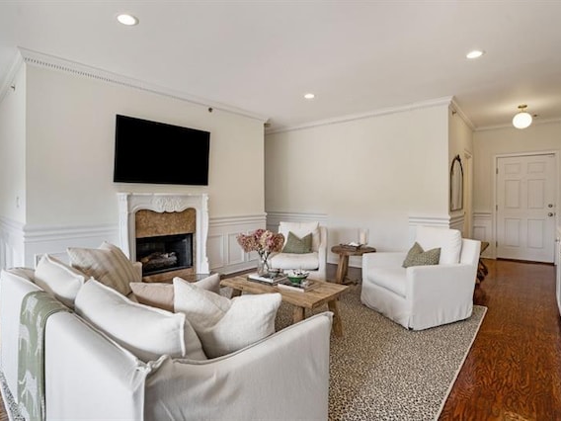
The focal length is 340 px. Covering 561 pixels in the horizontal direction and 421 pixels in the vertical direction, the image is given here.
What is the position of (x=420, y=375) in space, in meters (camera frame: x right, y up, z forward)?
(0.91, -1.07, 2.21)

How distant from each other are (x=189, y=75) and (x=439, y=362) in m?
3.59

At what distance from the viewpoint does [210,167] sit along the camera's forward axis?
191 inches

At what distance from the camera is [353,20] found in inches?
101

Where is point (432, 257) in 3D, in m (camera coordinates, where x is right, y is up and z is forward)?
(1.49, -0.46, 3.32)

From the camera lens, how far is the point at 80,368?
1.09m

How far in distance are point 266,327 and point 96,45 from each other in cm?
302

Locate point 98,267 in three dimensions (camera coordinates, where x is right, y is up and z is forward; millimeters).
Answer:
(-1254, -391, 2340)

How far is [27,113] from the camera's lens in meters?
3.19

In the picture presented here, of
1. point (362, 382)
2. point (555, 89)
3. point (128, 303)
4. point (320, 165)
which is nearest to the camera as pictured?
point (128, 303)

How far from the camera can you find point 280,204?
21.7 ft

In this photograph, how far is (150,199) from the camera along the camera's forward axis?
408cm

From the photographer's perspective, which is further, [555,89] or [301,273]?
[555,89]

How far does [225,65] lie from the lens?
11.3 ft

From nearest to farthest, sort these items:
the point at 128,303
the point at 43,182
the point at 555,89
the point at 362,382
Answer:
the point at 128,303 < the point at 362,382 < the point at 43,182 < the point at 555,89

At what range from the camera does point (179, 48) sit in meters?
3.07

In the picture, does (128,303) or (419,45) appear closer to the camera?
(128,303)

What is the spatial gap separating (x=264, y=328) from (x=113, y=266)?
64.1 inches

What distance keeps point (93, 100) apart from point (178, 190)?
141 centimetres

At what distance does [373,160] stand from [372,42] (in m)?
2.59

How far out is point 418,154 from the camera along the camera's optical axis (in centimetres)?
483

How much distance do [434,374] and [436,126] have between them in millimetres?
3481

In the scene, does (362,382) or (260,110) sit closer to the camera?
(362,382)
